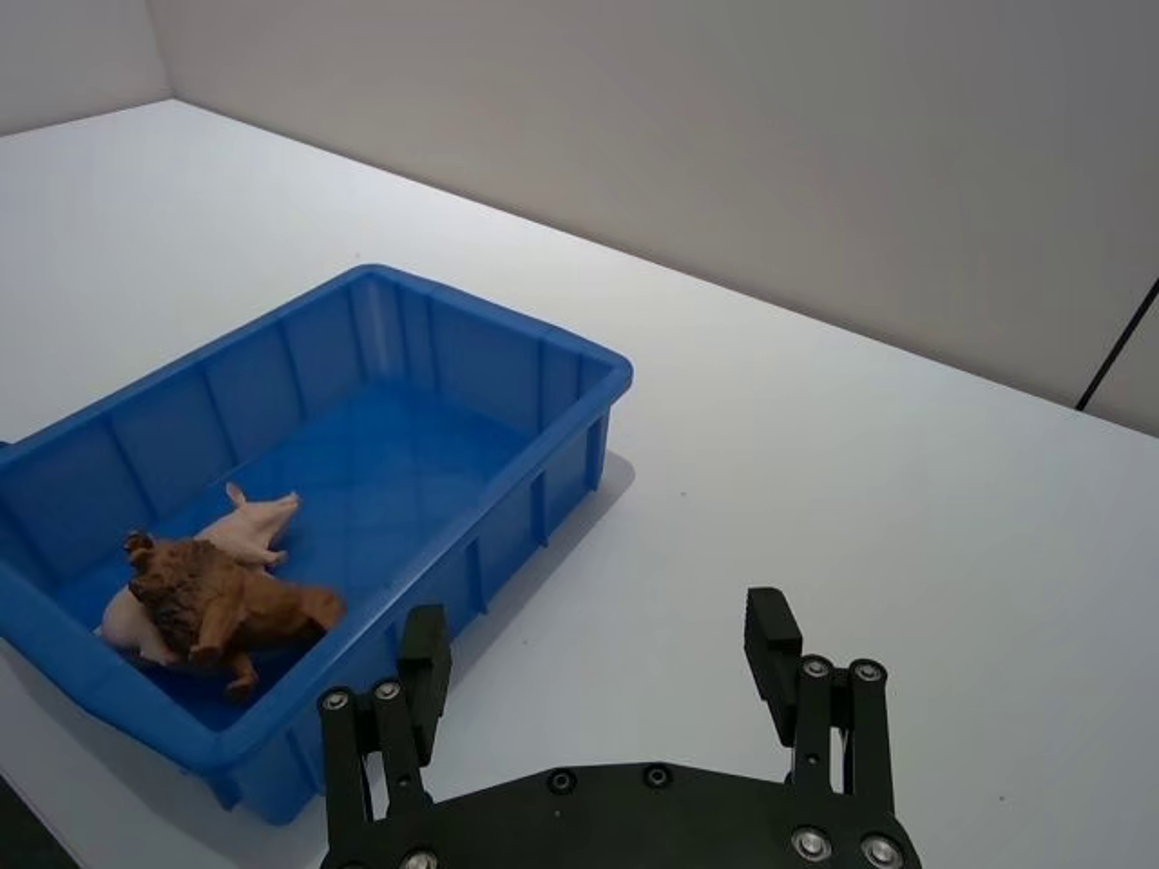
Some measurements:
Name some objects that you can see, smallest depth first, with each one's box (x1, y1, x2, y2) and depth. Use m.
brown lion figurine: [125, 532, 346, 702]; 0.252 m
pink pig figurine: [96, 482, 301, 666]; 0.312 m
blue plastic bin: [0, 266, 632, 824]; 0.402 m

